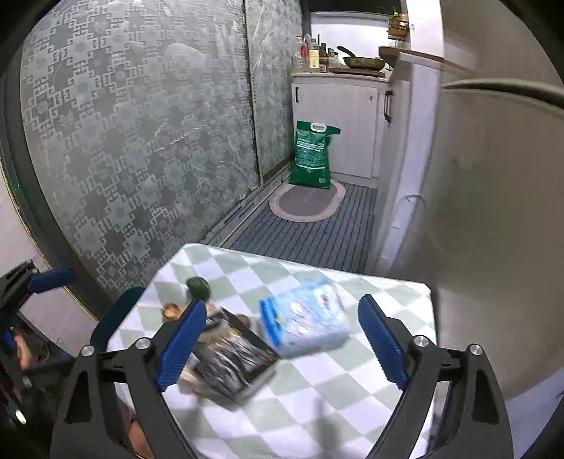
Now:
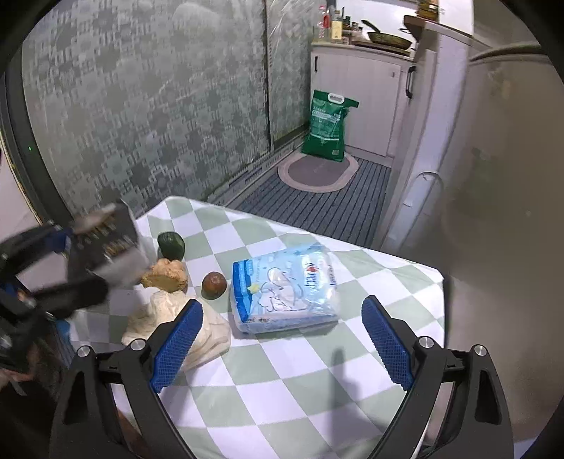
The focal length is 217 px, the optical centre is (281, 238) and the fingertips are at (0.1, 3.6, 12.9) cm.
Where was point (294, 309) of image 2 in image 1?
[315, 332]
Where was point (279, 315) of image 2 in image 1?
[304, 338]
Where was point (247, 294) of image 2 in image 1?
[275, 325]
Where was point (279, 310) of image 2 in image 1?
[304, 334]
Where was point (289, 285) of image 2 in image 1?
[309, 314]
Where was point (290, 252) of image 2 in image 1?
[306, 288]
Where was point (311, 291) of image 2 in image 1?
[326, 317]
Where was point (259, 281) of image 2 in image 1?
[284, 313]
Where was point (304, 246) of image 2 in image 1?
[315, 281]
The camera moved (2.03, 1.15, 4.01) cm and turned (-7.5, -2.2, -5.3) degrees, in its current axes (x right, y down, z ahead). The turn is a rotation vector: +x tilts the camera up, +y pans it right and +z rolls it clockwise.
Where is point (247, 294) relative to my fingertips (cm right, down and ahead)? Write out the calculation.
In image 1: (275, 325)
Lens distortion: small
Corrected for the turn = (275, 325) rotated by (7.5, 2.2, 5.3) degrees = (277, 293)
Shift in x = 277 − 247 = 30 px
Pixels from centre = 277 − 281 = -4 px
Depth = (focal length × move right − pixels from centre × move ahead) ÷ shift = (217 × 2.03 − (-4) × 4.01) ÷ 30 = (440.51 − (-16.04)) ÷ 30 = 456.55 ÷ 30 = 15.2 cm
Right of the camera ≈ -2.5 cm
Down from the camera ≈ 4.1 cm
From the fingertips = (right, down, depth) − fingertips = (-2.5, 4.1, 15.2) − (0.1, 3.6, 12.9) = (-2.6, 0.5, 2.3) cm
If I closed now, would that point be between the fingertips? no
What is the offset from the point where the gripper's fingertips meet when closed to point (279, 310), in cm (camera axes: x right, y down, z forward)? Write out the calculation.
In image 1: (304, 334)
Lens distortion: small
Corrected for the turn = (304, 334) rotated by (7.5, 2.2, 5.3) degrees = (304, 304)
Shift in x = 304 − 279 = 25 px
Pixels from centre = 304 − 281 = 23 px
Depth = (focal length × move right − pixels from centre × move ahead) ÷ shift = (217 × 2.03 − 23 × 4.01) ÷ 25 = (440.51 − 92.23) ÷ 25 = 348.28 ÷ 25 = 13.9 cm
Right of the camera ≈ -0.1 cm
Down from the camera ≈ 4.9 cm
From the fingertips = (right, down, depth) − fingertips = (-0.1, 4.9, 13.9) − (0.1, 3.6, 12.9) = (-0.2, 1.3, 1.0) cm
If I closed now, would that point be between the fingertips? maybe
